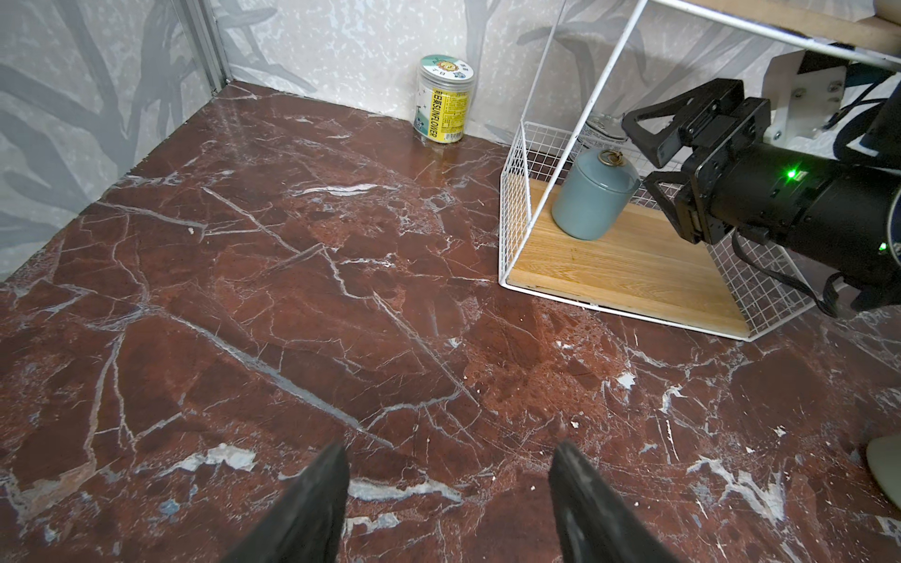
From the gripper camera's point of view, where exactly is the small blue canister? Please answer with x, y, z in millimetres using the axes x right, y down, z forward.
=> (168, -100, 345)
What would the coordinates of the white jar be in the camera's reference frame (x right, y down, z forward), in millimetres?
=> (-3, -248, 429)
